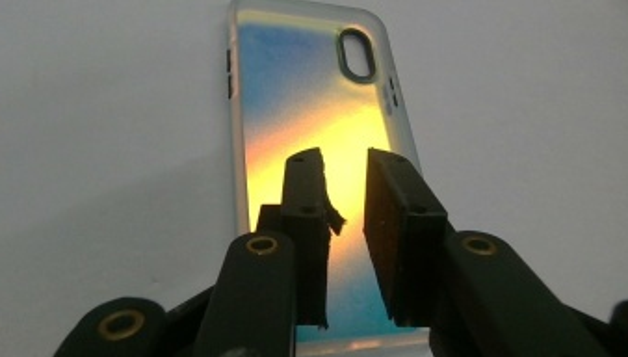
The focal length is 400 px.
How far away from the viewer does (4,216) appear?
4.66 inches

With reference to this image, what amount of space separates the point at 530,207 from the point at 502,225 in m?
0.022

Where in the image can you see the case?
(318,142)

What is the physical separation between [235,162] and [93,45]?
0.072 meters

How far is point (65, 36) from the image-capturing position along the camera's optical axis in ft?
0.497

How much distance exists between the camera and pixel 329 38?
0.646ft

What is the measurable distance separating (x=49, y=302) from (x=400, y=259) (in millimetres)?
100

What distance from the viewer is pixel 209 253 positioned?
0.133 metres

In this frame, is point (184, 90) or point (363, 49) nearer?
point (184, 90)

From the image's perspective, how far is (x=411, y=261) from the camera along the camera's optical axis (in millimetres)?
80

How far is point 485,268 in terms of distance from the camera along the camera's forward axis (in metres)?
0.069

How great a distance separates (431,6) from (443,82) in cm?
5.8

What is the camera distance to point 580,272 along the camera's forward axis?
0.593ft

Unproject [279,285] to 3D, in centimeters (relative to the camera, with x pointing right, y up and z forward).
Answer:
(-0.6, -1.7, 6.4)

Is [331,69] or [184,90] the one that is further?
[331,69]

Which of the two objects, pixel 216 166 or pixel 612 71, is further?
pixel 612 71

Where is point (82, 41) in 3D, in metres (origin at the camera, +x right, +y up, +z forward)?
(-0.090, 0.053, 0.153)

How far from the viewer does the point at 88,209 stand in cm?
12.7
